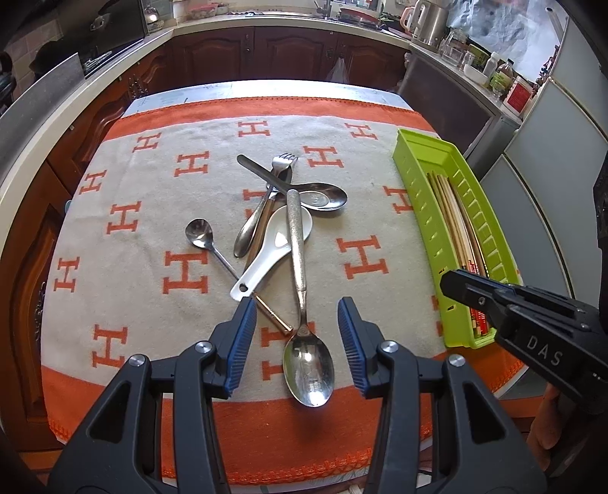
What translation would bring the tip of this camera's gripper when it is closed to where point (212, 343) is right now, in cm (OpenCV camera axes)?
(-3.2, 0.5, -5.2)

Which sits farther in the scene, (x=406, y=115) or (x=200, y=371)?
(x=406, y=115)

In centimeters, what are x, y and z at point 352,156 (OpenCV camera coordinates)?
(7.7, -11.6, 31.0)

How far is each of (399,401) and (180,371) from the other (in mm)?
69

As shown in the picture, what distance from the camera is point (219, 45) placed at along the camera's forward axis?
693mm

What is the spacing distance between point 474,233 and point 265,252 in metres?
0.282

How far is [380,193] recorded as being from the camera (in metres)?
0.279

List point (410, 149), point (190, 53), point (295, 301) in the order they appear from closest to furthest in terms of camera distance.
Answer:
point (295, 301)
point (410, 149)
point (190, 53)

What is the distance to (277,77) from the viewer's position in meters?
0.888

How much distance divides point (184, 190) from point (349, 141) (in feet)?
0.801

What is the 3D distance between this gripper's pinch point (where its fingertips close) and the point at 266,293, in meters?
0.077

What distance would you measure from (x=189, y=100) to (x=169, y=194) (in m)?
0.265

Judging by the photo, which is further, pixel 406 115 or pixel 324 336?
pixel 406 115

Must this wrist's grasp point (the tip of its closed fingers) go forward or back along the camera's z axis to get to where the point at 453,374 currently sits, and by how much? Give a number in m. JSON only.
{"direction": "back", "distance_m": 0.074}

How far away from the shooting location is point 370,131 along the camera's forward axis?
35.5cm

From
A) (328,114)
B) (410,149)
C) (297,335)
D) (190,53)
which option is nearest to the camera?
(297,335)

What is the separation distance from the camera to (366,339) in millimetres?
84

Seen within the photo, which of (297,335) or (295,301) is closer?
(297,335)

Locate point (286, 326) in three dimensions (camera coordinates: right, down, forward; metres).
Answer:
(-0.009, 0.073, 0.184)

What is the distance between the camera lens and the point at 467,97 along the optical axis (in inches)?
21.71

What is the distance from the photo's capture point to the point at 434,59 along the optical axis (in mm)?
616

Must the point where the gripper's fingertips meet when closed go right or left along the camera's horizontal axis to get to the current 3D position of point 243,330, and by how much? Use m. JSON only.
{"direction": "left", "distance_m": 0.023}

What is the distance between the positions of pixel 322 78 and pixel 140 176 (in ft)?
3.292

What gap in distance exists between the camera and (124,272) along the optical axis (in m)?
0.190

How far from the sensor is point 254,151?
294 mm

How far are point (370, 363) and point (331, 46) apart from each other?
1.148m

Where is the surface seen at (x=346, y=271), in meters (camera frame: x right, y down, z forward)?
(0.047, 0.032, 0.220)
